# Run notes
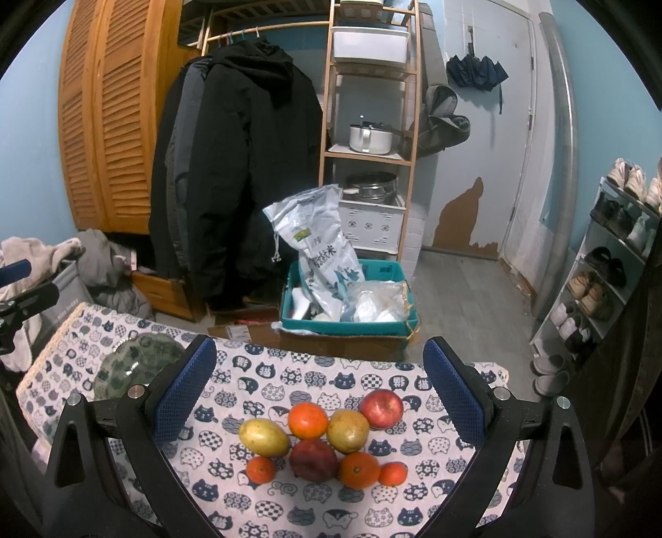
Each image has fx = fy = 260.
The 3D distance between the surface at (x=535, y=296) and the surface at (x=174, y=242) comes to 191.2 cm.
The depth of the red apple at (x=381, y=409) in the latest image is 35.2 cm.
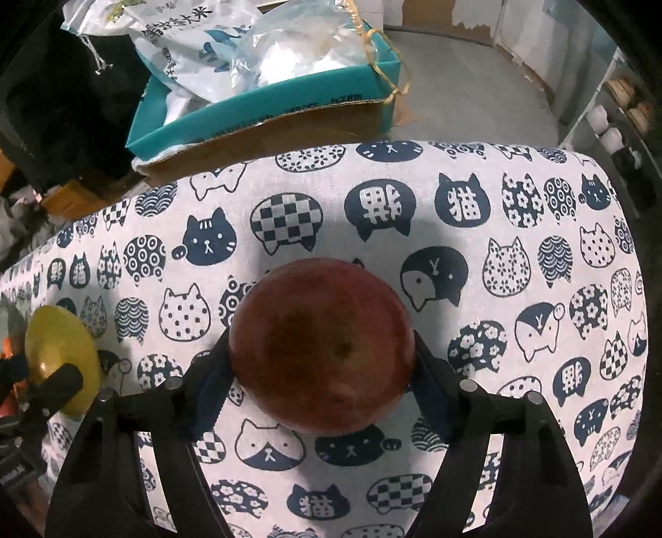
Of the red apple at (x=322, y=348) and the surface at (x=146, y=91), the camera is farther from the surface at (x=146, y=91).
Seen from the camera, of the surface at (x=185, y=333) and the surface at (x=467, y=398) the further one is the surface at (x=185, y=333).
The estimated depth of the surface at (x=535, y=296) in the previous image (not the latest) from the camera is 119.6 cm.
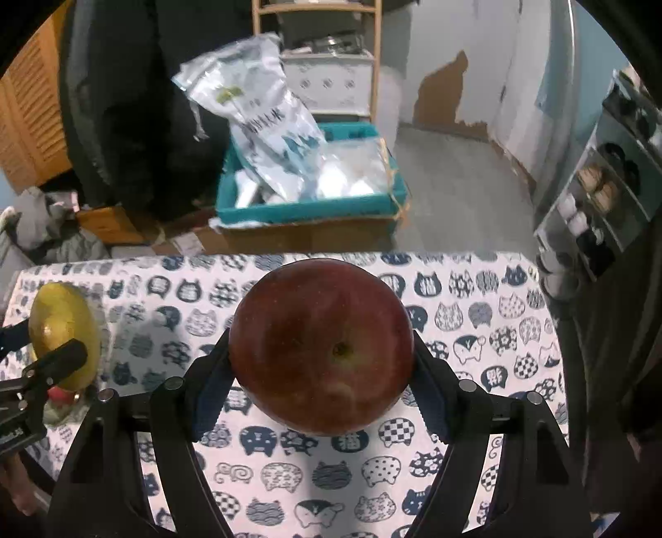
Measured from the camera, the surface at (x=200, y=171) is 54.9 cm away.
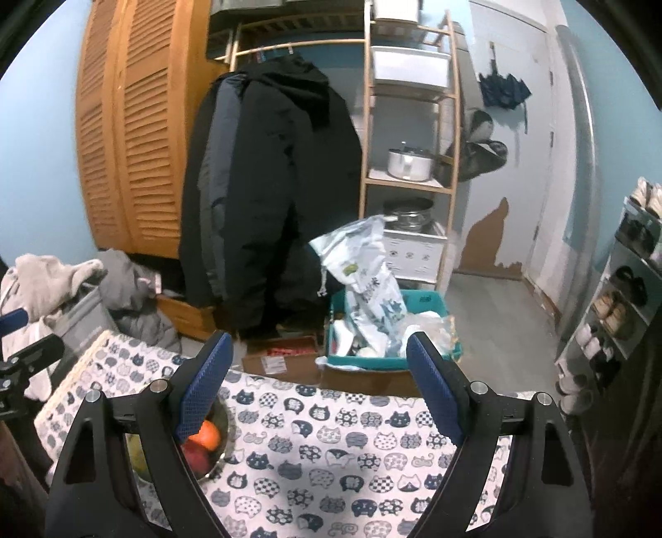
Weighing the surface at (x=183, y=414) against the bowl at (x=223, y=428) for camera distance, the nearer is the surface at (x=183, y=414).
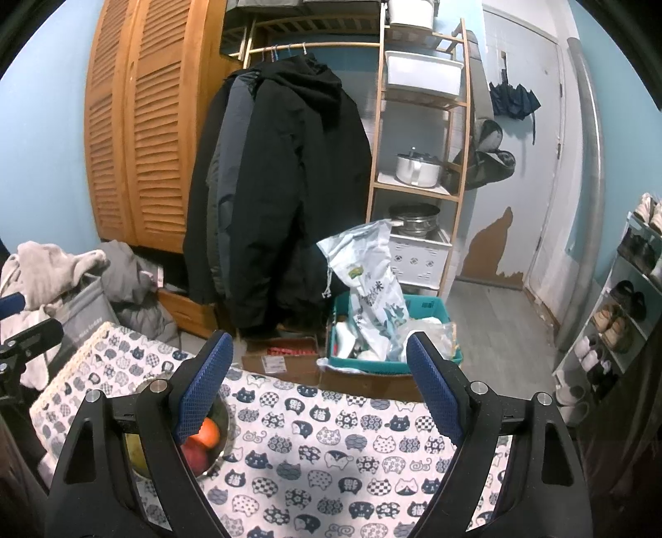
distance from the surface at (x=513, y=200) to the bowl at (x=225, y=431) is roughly 183.0 cm
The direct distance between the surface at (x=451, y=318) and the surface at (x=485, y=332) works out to 21.5 cm.
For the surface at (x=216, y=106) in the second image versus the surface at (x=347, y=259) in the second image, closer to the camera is the surface at (x=347, y=259) in the second image.
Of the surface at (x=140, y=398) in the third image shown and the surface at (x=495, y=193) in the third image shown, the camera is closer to the surface at (x=140, y=398) in the third image shown.
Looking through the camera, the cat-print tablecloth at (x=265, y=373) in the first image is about 45.5 cm away.
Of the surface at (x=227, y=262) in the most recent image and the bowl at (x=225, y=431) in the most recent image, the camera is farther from the surface at (x=227, y=262) in the most recent image.
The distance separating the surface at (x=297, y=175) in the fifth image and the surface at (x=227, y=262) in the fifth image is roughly 29.3 cm.
